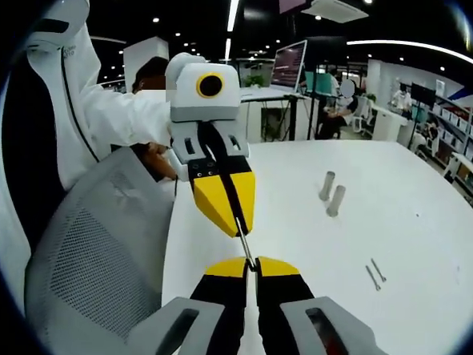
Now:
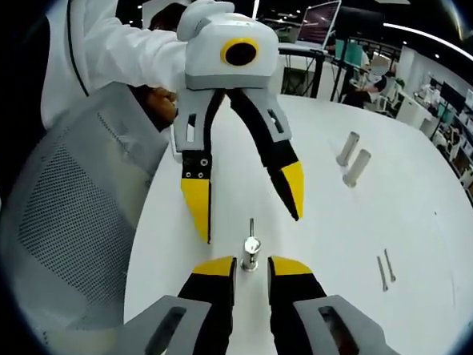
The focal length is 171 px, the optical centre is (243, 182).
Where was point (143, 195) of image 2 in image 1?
[154, 245]
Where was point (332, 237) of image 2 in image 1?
[322, 259]
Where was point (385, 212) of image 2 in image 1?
[367, 229]
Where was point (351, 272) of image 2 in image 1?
[344, 282]
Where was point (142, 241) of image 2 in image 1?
[163, 284]
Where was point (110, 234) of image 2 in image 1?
[130, 280]
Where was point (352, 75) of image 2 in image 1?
[325, 103]
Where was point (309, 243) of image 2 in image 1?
[304, 267]
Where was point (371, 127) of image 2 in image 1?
[347, 155]
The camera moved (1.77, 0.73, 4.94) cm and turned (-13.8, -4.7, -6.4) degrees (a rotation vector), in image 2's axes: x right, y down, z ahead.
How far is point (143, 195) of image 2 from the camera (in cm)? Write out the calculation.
In image 1: (154, 245)
Lens distortion: too large to triangulate
Estimated depth: about 24.7 cm
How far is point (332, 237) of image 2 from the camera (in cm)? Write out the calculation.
In image 1: (322, 259)
Lens distortion: too large to triangulate
Estimated depth: about 18.6 cm
